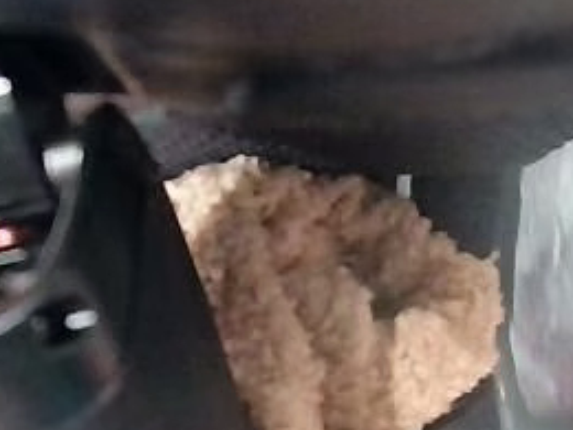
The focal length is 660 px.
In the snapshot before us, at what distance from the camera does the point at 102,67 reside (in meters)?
0.063

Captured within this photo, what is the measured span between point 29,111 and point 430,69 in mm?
34

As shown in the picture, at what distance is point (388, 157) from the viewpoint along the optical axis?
0.088m

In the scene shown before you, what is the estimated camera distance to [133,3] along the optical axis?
55 millimetres

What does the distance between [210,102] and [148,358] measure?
2.5cm

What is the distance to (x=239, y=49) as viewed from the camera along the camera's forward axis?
0.059 metres

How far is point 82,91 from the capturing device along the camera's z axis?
0.214 ft

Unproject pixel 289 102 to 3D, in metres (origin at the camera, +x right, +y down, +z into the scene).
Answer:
(0.000, -0.010, 0.065)

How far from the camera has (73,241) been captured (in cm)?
5.8

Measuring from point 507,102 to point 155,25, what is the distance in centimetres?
3.1

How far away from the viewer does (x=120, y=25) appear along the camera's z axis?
0.186ft

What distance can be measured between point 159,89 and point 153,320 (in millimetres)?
22

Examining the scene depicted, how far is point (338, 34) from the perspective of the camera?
0.056m

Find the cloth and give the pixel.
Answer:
(342, 362)

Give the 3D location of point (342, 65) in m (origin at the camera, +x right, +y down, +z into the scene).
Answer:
(0.005, -0.012, 0.059)
